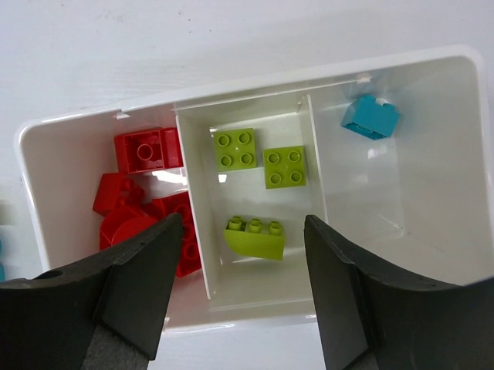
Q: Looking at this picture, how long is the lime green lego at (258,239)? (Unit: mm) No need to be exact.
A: I'd guess 47 millimeters.
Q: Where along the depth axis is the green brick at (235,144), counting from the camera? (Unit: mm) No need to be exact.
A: 237 millimeters.
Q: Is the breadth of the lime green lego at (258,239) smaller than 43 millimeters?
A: yes
